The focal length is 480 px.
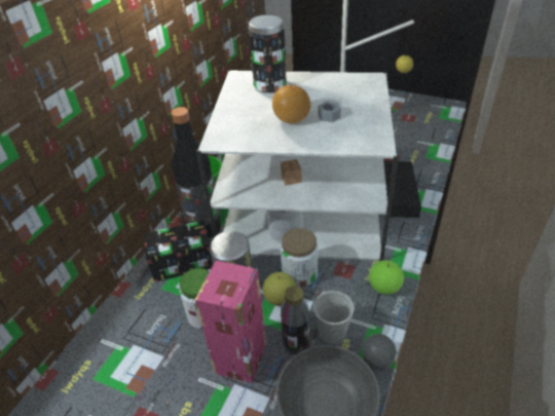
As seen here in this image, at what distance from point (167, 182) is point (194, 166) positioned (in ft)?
1.125

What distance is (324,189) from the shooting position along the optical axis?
0.957 m

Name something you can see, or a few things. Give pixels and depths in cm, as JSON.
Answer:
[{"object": "block", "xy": [291, 172], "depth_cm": 95.2}, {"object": "box", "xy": [232, 319], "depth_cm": 69.2}, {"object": "nut", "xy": [329, 111], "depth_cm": 88.6}]

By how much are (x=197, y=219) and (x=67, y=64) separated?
0.382 metres

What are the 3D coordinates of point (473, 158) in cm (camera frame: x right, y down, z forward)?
(101.1, -25.4, 243.9)

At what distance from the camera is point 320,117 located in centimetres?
90.3

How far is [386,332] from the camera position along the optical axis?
86.8cm

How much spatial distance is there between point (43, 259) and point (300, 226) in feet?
1.661

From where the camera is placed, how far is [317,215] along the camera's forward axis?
1.095 metres

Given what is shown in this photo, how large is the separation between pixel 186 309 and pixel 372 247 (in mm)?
406

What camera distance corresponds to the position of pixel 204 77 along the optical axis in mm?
1296

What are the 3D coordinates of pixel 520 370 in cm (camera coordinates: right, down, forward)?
(75.9, 50.7, 148.0)

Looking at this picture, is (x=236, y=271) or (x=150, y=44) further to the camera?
(x=150, y=44)

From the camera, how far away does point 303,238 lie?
907 mm

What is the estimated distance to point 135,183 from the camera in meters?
1.133

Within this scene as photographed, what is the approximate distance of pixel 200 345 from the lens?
869mm

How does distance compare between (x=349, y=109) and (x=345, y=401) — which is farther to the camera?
(x=349, y=109)

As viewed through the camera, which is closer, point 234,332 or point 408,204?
point 234,332
